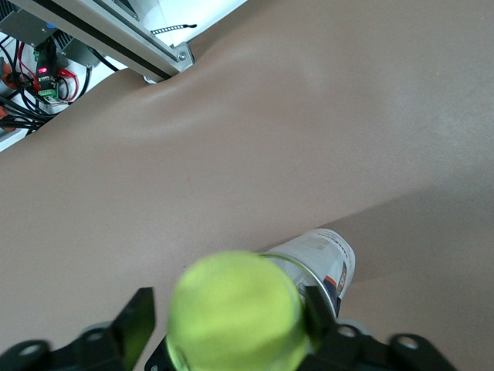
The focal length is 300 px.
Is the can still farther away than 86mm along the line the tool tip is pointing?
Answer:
No
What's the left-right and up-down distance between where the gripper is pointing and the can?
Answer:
Right: 58mm, up: 7mm
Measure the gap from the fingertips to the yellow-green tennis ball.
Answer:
37mm
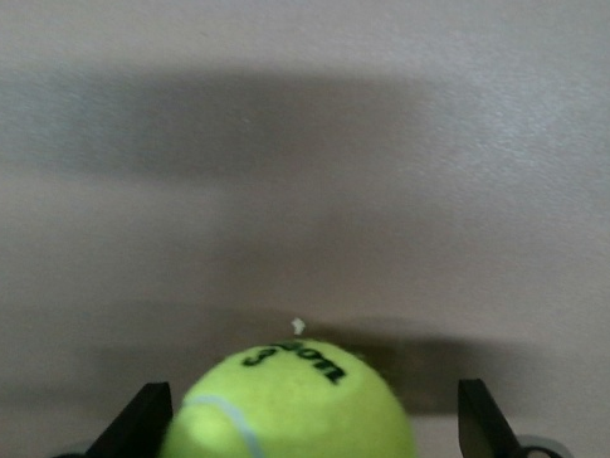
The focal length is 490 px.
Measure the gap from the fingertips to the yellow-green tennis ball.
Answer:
54mm
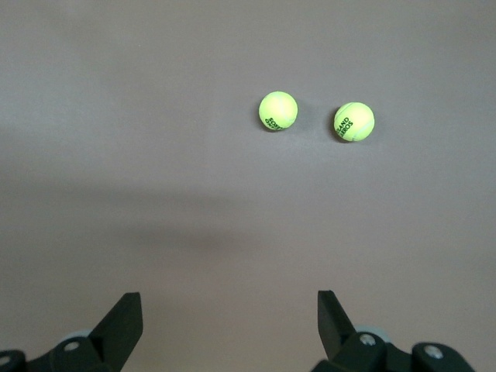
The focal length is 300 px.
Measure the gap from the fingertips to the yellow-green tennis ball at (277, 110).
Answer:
401mm
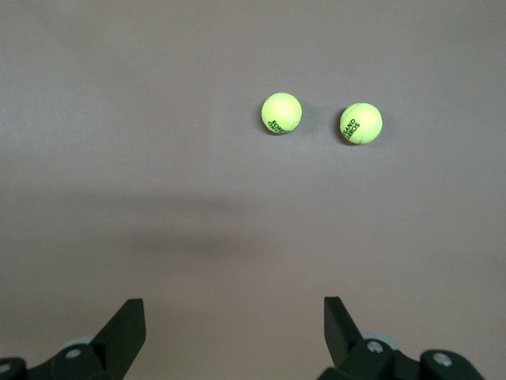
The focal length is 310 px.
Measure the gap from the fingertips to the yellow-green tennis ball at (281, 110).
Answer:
390mm
